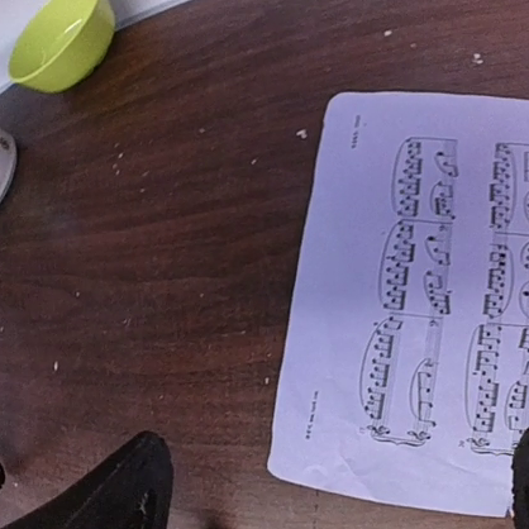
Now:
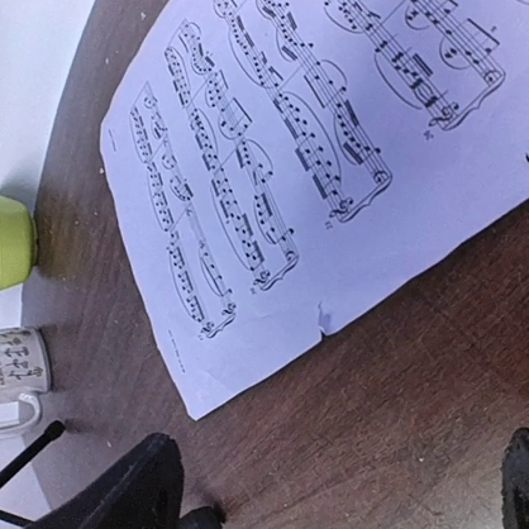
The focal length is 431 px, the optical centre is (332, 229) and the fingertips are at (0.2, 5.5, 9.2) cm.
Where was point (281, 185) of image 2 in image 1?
out of view
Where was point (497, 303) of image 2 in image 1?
out of view
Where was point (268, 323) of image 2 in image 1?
[457, 475]
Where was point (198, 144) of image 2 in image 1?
[487, 280]
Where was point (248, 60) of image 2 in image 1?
out of view
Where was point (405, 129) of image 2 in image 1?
out of view
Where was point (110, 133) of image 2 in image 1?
[358, 121]
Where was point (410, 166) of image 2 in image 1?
out of view
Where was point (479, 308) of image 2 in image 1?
out of view
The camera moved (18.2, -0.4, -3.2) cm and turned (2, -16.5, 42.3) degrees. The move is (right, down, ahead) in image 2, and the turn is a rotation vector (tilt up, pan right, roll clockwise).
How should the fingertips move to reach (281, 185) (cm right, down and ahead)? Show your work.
In image 1: out of view, so can't triangulate
Estimated depth ≈ 16.1 cm
Right of the camera = (x − centre x) × depth ÷ focal length = (281 − 332) × 16.1 ÷ 431 = -1.9 cm
Down from the camera = (y − centre y) × depth ÷ focal length = (185 − 229) × 16.1 ÷ 431 = -1.6 cm
From the fingertips = (right, down, depth) − fingertips = (-1.9, -1.6, 16.1) − (0.2, 5.5, 9.2) = (-2.1, -7.1, 6.9) cm
Between the fingers? no
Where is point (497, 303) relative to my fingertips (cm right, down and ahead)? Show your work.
In image 1: out of view, so can't triangulate
Estimated depth ≈ 11.2 cm
Right of the camera ≈ 4.6 cm
Down from the camera ≈ 2.0 cm
From the fingertips = (right, down, depth) − fingertips = (4.6, 2.0, 11.2) − (0.2, 5.5, 9.2) = (4.4, -3.5, 2.0) cm
Between the fingers? no
